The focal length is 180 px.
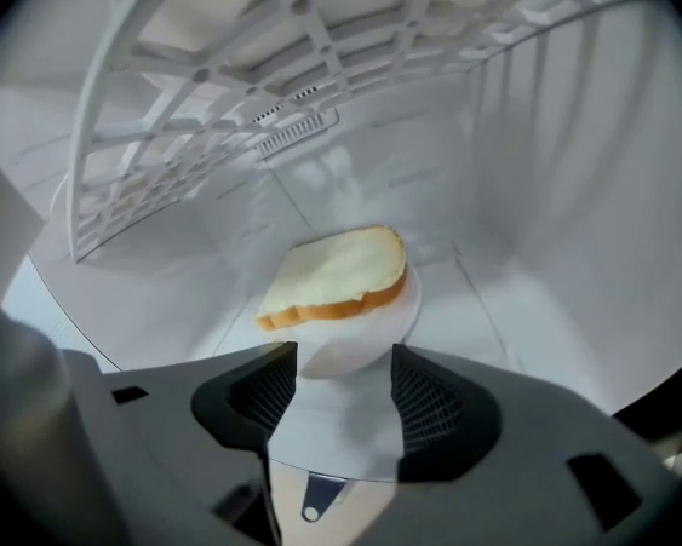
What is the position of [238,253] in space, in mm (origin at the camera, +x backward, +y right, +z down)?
(-244, -148, -26)

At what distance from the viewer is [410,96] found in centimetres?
11.3

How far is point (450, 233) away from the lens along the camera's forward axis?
180mm

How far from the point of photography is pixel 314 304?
0.136 metres

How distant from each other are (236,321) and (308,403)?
14.3 centimetres

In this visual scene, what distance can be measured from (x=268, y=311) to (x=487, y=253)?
20.6 cm

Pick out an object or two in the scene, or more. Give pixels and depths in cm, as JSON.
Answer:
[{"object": "white plate", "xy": [362, 335], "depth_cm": 14.2}]

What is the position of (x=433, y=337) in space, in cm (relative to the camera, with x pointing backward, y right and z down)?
(-11.9, 6.4, 4.6)

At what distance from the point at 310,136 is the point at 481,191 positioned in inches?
7.06

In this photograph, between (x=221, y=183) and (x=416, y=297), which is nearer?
(x=416, y=297)

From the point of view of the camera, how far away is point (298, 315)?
0.146 m

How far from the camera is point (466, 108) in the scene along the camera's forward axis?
105 millimetres

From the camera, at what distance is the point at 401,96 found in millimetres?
115

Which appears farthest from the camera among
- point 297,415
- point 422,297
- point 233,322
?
point 233,322

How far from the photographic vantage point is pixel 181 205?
0.188 meters

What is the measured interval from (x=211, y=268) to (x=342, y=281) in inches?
8.02

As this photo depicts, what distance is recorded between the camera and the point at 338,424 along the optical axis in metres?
0.097

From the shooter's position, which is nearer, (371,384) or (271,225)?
(371,384)
